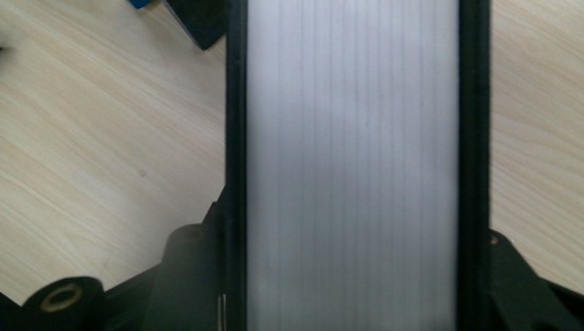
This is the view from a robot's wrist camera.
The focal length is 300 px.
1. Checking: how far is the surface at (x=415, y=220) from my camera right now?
Approx. 6.0 cm
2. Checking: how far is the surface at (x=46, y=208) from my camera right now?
Approx. 25.3 cm
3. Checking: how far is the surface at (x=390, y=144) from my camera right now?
Approx. 6.0 cm
